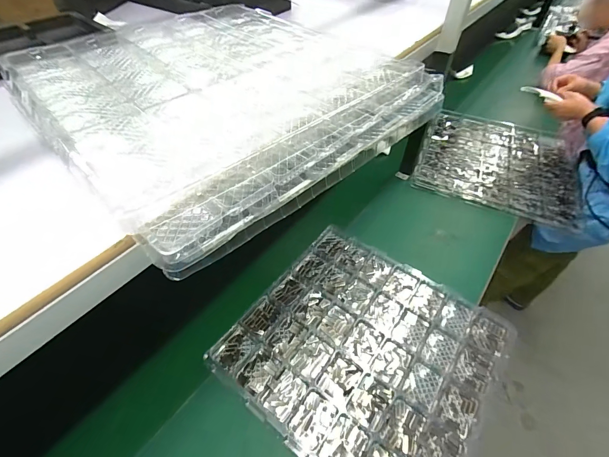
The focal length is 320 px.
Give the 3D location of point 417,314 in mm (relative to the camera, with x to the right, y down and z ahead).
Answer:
(269, 206, 767)

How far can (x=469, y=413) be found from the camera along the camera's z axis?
24.98 inches

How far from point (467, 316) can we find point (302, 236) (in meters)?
0.489

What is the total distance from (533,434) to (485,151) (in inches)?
49.52

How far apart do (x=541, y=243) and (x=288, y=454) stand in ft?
3.807

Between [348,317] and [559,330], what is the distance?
145.8cm

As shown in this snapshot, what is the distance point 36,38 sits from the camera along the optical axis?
0.707 metres

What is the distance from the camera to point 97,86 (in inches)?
18.93

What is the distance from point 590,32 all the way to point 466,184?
128.7 cm

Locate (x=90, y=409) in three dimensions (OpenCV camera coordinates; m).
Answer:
(-0.436, 0.369, 0.631)

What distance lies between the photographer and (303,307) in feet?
2.519

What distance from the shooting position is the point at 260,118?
0.431 meters

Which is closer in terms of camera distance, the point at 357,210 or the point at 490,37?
the point at 357,210

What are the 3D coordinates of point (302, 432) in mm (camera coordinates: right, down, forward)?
(-5, 384, 597)

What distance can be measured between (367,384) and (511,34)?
2.588 m

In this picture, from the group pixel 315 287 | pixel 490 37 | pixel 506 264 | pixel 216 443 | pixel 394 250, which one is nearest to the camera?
pixel 216 443

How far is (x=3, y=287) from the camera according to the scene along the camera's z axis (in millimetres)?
466

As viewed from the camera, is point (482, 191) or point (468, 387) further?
point (482, 191)

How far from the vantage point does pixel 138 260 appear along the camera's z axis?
0.363 meters

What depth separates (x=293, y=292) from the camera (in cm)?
79.7

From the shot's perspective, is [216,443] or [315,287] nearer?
[216,443]

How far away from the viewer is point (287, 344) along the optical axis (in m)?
0.706

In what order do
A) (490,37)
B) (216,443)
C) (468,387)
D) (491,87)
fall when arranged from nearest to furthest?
1. (216,443)
2. (468,387)
3. (491,87)
4. (490,37)
